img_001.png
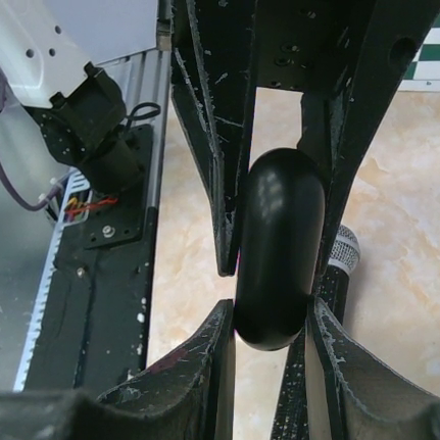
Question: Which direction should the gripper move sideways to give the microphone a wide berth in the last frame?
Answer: left

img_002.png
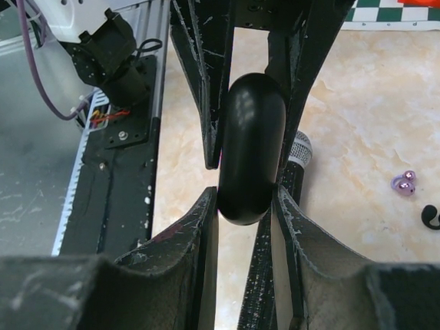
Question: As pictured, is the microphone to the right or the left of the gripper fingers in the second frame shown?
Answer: right

